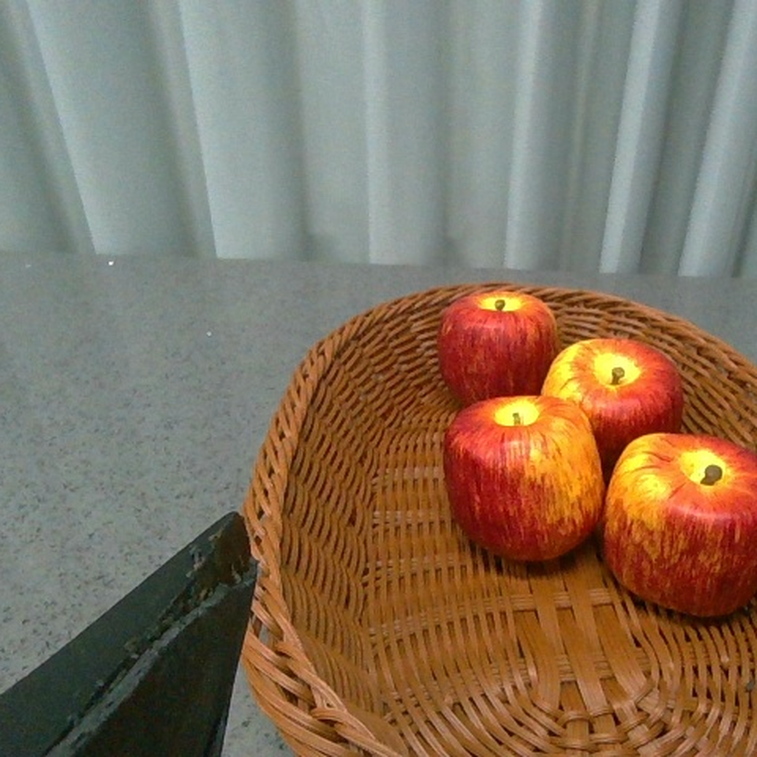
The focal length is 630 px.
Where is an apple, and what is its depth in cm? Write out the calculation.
Position in the image: (524, 472)
Opposite edges: (523, 396), (523, 560)
Span in pixels = 560 - 396 = 164 px
True span ~ 6.9 cm
Depth = focal length * true span / span in pixels = 630 * 6.9 / 164 = 26.5 cm
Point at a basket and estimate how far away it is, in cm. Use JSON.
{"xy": [398, 639], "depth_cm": 24.3}
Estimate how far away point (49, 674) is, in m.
0.06
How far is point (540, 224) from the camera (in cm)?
64.0
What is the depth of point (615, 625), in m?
0.25
